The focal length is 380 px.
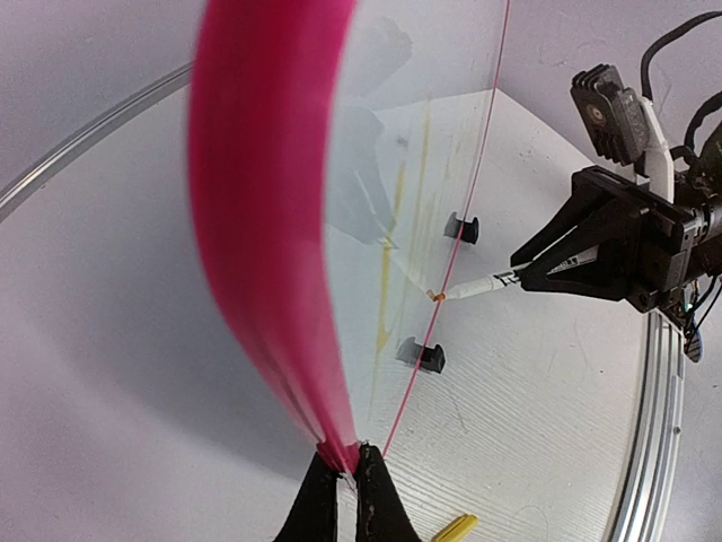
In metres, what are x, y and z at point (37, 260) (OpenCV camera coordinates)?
(-0.284, -0.003, 0.268)

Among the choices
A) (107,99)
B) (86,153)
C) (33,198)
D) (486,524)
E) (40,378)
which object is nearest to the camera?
(40,378)

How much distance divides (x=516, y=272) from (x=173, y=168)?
1.074 ft

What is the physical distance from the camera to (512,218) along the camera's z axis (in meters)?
0.449

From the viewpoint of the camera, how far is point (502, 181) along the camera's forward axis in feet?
1.577

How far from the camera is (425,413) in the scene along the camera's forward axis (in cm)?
30.4

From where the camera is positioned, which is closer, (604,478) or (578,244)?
(578,244)

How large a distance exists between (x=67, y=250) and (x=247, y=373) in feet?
0.660

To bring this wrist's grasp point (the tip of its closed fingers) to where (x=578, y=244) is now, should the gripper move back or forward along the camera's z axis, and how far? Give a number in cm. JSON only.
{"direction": "forward", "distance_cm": 10.1}

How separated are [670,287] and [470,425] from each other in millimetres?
203

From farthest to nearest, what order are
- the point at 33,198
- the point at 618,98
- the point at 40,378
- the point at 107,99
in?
the point at 107,99 → the point at 33,198 → the point at 40,378 → the point at 618,98

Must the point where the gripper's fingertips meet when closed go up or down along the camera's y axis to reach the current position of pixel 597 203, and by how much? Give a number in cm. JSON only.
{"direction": "up", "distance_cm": 8.9}

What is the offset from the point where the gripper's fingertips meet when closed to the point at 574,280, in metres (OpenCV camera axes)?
(0.137, -0.042, 0.115)

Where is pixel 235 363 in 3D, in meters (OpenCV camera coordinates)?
(-0.090, 0.077, 0.284)

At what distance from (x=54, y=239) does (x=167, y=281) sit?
126 mm

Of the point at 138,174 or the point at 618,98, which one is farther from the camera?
the point at 138,174

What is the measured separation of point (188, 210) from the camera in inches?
13.19

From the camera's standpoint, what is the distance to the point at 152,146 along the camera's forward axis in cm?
35.9

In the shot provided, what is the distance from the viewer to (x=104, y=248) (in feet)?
0.964

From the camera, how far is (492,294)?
383mm

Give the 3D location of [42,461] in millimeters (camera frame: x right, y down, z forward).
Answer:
(-234, 149, 198)

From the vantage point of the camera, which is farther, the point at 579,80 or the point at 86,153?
the point at 86,153

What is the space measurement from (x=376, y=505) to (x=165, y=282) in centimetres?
28.5

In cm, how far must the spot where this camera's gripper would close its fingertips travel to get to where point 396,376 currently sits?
22.5

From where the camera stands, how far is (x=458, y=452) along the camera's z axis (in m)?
0.294

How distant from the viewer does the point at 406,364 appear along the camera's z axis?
0.318m

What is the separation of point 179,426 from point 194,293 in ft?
0.360
